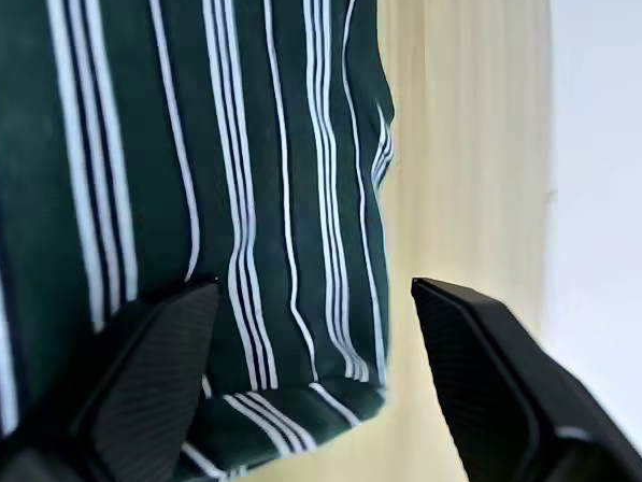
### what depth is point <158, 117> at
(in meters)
Close to 0.090 m.

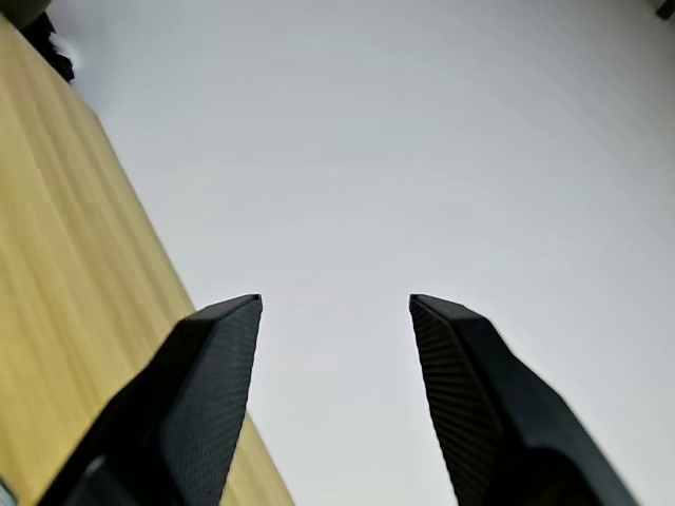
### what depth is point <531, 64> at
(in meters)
Close to 0.840 m.

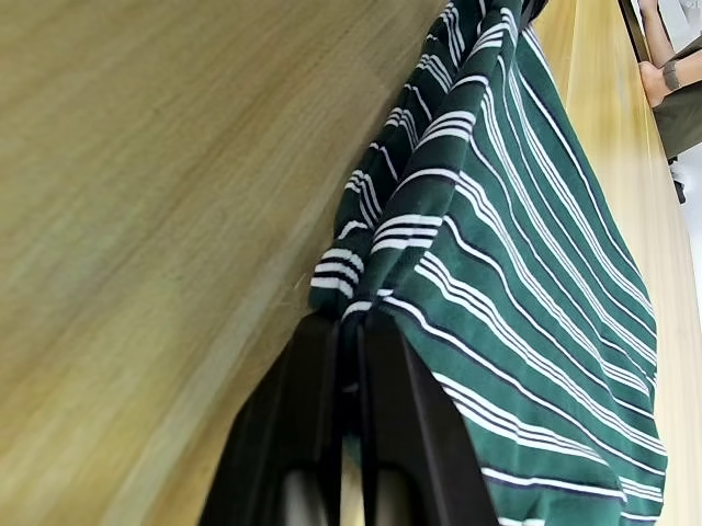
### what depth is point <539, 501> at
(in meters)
Close to 0.143 m.

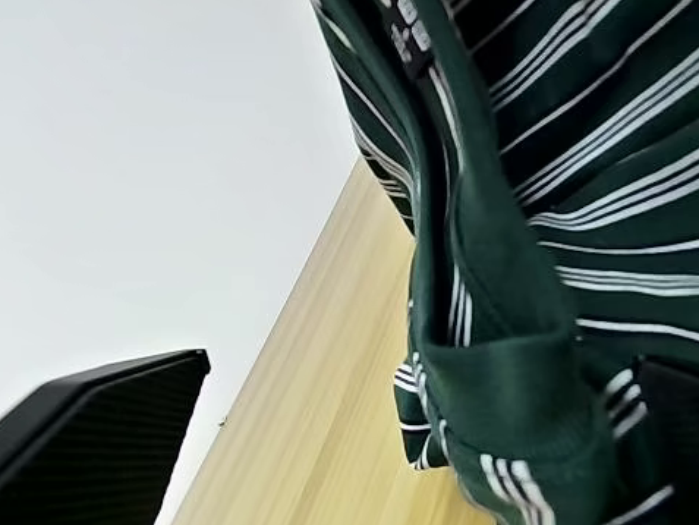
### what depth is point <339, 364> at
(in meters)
Close to 0.392 m.

